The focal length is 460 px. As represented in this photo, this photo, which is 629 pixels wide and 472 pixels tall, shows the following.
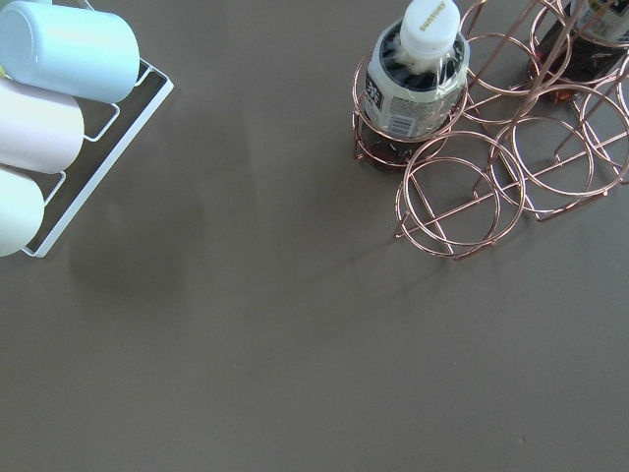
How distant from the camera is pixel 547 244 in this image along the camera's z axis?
439 mm

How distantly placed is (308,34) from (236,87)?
0.096m

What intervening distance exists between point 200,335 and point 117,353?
3.31 inches

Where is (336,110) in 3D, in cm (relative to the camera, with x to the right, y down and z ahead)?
(2.3, -13.3, 47.5)

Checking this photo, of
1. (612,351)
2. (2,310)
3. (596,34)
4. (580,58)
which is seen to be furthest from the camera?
(2,310)

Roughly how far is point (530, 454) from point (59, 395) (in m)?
0.447

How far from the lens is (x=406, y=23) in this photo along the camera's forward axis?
0.818 ft

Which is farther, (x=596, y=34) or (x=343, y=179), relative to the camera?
(x=343, y=179)

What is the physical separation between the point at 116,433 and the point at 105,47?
34.9 centimetres

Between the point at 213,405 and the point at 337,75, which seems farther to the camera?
the point at 337,75

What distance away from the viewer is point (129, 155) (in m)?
0.483

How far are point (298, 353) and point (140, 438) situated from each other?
171 mm

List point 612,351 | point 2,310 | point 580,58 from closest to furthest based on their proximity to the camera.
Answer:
point 580,58 → point 612,351 → point 2,310

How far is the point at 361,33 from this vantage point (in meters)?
0.488

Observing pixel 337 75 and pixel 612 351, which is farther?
pixel 337 75

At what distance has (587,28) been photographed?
1.124 ft

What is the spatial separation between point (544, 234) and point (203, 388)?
1.182 feet

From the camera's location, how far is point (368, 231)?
1.488 feet

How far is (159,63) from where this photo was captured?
0.497 meters

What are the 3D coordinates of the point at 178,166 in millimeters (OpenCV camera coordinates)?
(-142, -75, 477)

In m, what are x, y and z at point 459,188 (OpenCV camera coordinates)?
(0.143, -0.050, 0.453)

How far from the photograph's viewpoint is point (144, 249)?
46.5 centimetres

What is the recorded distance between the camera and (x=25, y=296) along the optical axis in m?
0.465
